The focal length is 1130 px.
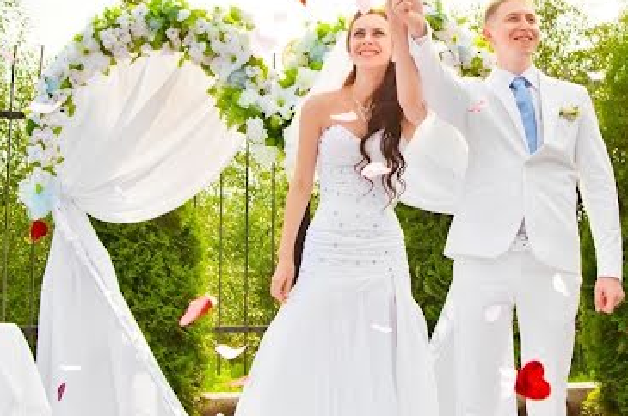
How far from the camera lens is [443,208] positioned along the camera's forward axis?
6.10 metres

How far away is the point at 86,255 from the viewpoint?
582 centimetres

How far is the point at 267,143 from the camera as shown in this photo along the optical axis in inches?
230

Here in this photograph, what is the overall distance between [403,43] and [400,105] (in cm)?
49

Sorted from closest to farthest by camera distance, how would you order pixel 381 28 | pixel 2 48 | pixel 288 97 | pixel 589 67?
pixel 381 28 < pixel 288 97 < pixel 2 48 < pixel 589 67

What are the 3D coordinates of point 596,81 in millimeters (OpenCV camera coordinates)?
(1815, -811, 7125)

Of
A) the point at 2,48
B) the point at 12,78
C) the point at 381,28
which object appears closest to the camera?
the point at 381,28

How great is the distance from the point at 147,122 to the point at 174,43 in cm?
47

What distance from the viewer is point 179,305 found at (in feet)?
21.0

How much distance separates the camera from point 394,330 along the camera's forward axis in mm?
4226

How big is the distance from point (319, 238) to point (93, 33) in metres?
2.19

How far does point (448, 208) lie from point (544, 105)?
1946 millimetres

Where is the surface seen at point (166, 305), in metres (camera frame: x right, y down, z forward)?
(-0.81, 0.53, 6.39)

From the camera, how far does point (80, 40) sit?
581 centimetres

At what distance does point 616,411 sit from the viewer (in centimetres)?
693

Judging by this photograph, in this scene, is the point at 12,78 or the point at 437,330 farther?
the point at 12,78

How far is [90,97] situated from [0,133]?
9.61m

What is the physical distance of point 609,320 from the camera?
6941 millimetres

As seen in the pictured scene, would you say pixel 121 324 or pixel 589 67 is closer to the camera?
pixel 121 324

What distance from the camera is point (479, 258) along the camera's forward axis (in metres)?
4.05

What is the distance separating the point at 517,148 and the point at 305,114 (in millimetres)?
823

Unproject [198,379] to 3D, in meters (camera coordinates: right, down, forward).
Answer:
(-0.65, 0.96, 6.60)
